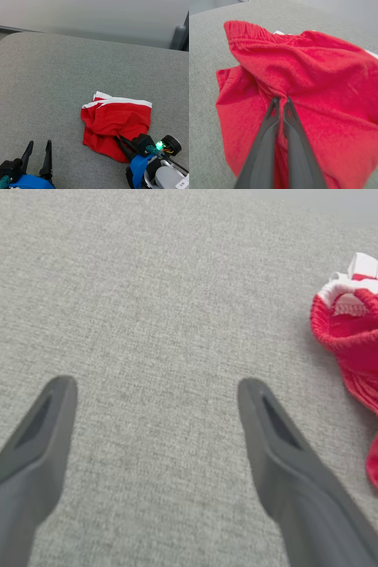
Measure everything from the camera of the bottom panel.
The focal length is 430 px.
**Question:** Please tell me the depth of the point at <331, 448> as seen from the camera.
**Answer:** around 17.5 cm

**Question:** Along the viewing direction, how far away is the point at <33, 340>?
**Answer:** around 18.4 cm

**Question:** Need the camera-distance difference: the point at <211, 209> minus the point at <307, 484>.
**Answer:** around 24.8 cm

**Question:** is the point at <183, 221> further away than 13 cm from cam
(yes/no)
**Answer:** yes

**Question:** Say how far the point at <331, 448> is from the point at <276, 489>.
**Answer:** around 10.3 cm

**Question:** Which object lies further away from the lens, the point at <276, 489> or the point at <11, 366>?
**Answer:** the point at <11, 366>

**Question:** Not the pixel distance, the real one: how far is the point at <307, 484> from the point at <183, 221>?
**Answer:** around 25.7 cm

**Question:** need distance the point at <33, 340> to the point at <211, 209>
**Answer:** around 19.7 cm

